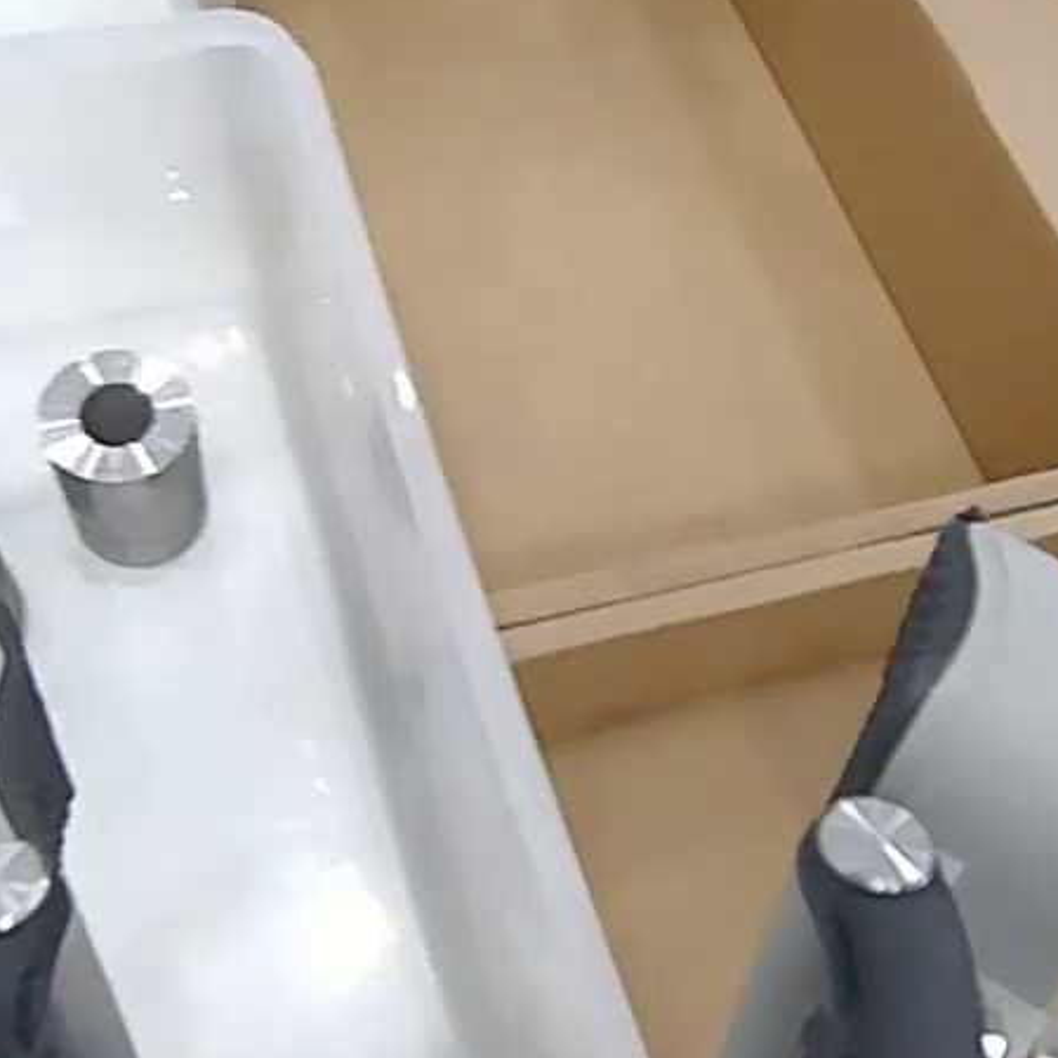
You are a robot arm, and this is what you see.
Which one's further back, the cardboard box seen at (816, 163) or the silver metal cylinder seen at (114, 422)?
The cardboard box lies farther out.

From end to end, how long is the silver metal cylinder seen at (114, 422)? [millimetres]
About 59 millimeters, I think.

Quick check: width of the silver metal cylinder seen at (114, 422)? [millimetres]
The silver metal cylinder seen at (114, 422): about 35 millimeters.

